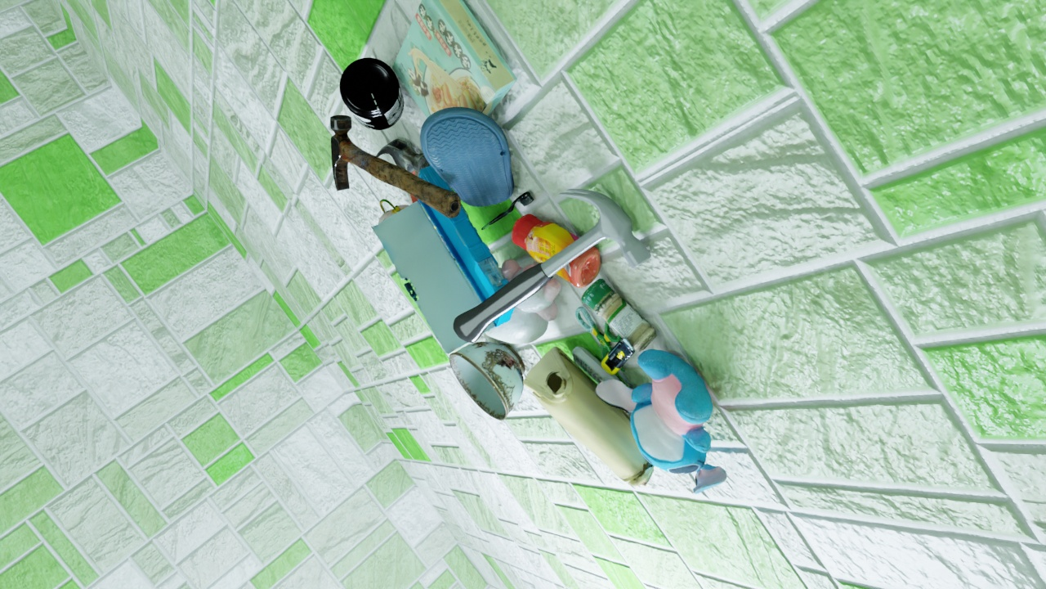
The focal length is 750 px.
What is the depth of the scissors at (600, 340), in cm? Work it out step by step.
Edges: (581, 306), (617, 374)
Real size across the line of sight ≈ 11.4 cm
Size in the image = sqrt((617 - 581)^2 + (374 - 306)^2) = 77 px
Distance from the camera = focal length * real size / size in the image = 750 * 11.4 / 77 = 111.0 cm
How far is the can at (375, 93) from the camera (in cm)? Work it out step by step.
Edges: (373, 58), (373, 129)
Real size across the line of sight ≈ 10.3 cm
Size in the image = 129 - 58 = 71 px
Distance from the camera = focal length * real size / size in the image = 750 * 10.3 / 71 = 108.8 cm
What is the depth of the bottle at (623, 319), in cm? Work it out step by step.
Edges: (588, 286), (648, 345)
Real size across the line of sight ≈ 11.4 cm
Size in the image = sqrt((648 - 588)^2 + (345 - 286)^2) = 84 px
Distance from the camera = focal length * real size / size in the image = 750 * 11.4 / 84 = 101.8 cm
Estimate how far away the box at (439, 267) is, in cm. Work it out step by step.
Edges: (391, 216), (464, 344)
Real size across the line of sight ≈ 21.6 cm
Size in the image = sqrt((464 - 391)^2 + (344 - 216)^2) = 147 px
Distance from the camera = focal length * real size / size in the image = 750 * 21.6 / 147 = 110.2 cm
